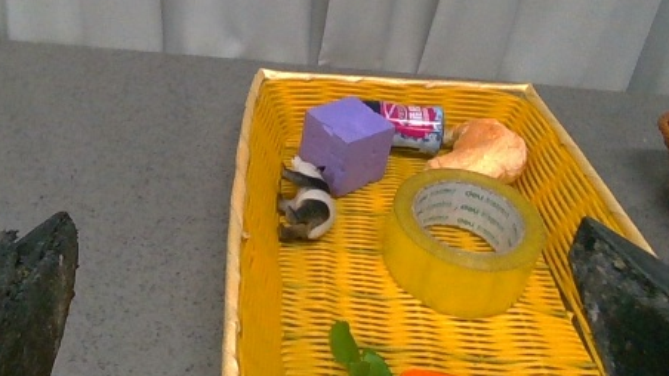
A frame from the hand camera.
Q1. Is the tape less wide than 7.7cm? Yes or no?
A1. No.

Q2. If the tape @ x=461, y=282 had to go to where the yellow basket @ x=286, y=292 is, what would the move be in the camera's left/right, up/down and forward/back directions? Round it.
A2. 12cm to the left; 1cm down; 3cm forward.

